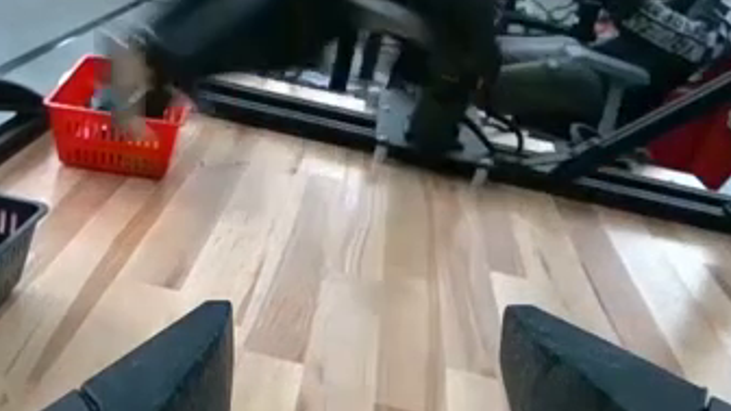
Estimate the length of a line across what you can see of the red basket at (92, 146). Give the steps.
True size ≈ 12.1 cm
Opposite edges: (55, 92), (168, 161)
Size in the image = √((168 - 55)² + (161 - 92)²) = 132 px
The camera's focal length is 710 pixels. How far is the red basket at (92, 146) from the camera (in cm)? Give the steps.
Depth = focal length × true size / size in the image = 710 × 12.1 / 132 = 65.1 cm
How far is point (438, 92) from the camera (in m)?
0.74
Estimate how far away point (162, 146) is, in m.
0.60
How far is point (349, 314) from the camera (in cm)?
48.6
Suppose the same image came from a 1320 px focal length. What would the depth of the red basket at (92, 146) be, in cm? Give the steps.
Depth = focal length × true size / size in the image = 1320 × 12.1 / 132 = 121.0 cm
